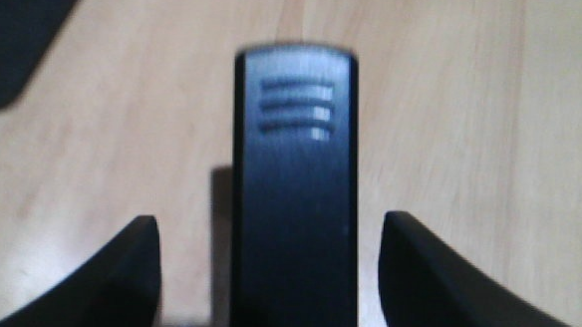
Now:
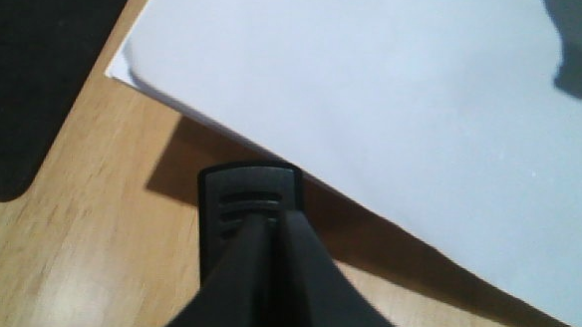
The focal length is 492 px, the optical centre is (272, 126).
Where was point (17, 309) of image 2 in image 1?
[3, 231]
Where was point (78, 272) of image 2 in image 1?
[74, 194]
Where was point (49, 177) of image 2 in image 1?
[42, 90]
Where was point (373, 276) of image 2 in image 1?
hidden
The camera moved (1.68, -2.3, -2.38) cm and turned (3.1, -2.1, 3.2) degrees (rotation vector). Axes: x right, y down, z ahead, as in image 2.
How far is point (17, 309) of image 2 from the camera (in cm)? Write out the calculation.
In image 1: (3, 231)
Lens distortion: small
Corrected for the turn = (3, 231) rotated by (-3.1, 2.1, -3.2) degrees = (29, 271)
Disparity in y = 271 − 309 = -38 px
Pixels from centre = 271 − 126 = 145 px
Depth = (focal length × move down − pixels from centre × move ahead) ÷ disparity = (492 × (-2.3) − 145 × (-2.38)) ÷ (-38) = (-1131.6 − (-345.1)) ÷ (-38) = -786.5 ÷ (-38) = 20.7 cm
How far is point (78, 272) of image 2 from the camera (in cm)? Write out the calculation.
In image 1: (74, 194)
Lens distortion: small
Corrected for the turn = (74, 194) rotated by (-3.1, 2.1, -3.2) degrees = (98, 231)
Disparity in y = 231 − 272 = -41 px
Pixels from centre = 231 − 126 = 105 px
Depth = (focal length × move down − pixels from centre × move ahead) ÷ disparity = (492 × (-2.3) − 105 × (-2.38)) ÷ (-41) = (-1131.6 − (-249.9)) ÷ (-41) = -881.7 ÷ (-41) = 21.5 cm
